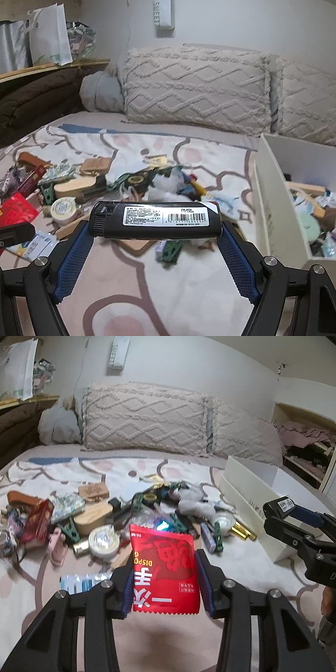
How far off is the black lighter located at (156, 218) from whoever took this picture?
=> roughly 10.5 centimeters
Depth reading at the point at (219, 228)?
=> roughly 10.2 centimeters
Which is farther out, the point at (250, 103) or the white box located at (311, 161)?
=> the point at (250, 103)
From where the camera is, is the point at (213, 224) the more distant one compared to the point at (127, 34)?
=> no
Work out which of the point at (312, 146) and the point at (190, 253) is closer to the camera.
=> the point at (190, 253)
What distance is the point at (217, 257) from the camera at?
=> roughly 23.7 centimeters
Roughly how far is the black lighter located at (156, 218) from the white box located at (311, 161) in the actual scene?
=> roughly 41.6 centimeters
